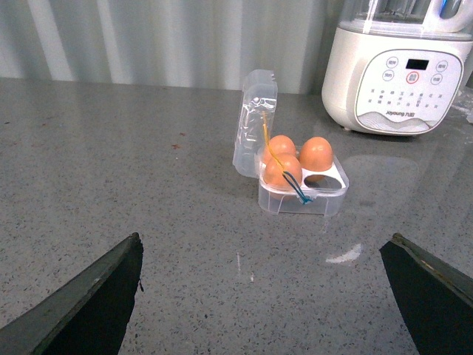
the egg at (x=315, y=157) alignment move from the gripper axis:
right: 86 mm; down: 79 mm
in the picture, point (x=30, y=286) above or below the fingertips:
below
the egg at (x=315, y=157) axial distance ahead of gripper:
238 mm
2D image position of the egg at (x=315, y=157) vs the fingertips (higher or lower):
higher
